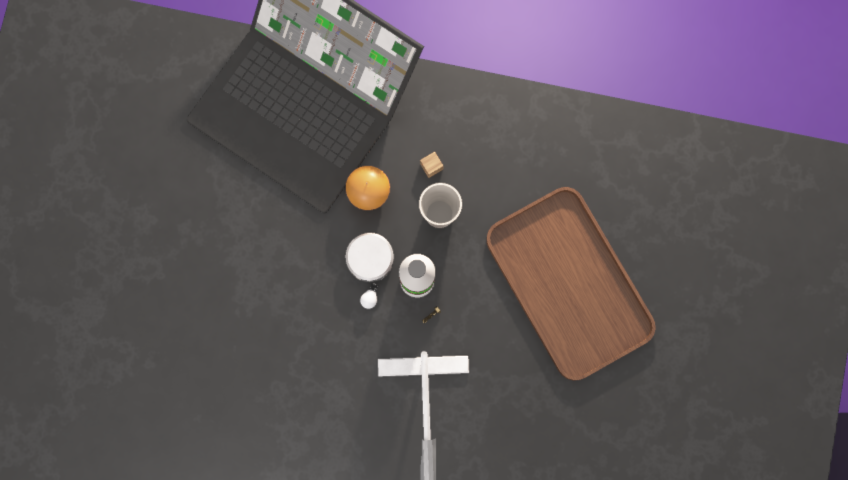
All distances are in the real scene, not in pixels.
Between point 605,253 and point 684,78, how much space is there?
3.721 ft

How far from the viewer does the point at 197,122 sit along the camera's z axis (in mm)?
2225

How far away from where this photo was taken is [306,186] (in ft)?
7.243

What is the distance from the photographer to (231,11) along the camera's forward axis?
3205 mm

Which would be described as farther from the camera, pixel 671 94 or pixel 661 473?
pixel 671 94

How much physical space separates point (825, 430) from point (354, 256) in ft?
2.914

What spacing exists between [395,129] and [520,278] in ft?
1.168

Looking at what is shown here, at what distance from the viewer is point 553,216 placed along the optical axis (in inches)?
87.01

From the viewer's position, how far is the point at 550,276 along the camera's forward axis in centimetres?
219.4

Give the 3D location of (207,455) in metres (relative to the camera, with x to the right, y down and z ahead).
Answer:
(-0.381, 0.379, 2.147)

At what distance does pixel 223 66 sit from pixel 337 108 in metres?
0.225

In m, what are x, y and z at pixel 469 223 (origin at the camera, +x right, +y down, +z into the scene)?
(0.082, -0.030, 2.211)

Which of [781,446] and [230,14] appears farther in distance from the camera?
[230,14]

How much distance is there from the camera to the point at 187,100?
88.31 inches

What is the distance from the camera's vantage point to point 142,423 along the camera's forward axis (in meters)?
2.155

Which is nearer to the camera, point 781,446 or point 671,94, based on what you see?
point 781,446

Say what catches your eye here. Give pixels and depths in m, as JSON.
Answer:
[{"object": "bulb", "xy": [369, 297], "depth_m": 2.161}, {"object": "bottle", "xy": [417, 275], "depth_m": 2.023}]

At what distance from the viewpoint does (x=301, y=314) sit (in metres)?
2.185
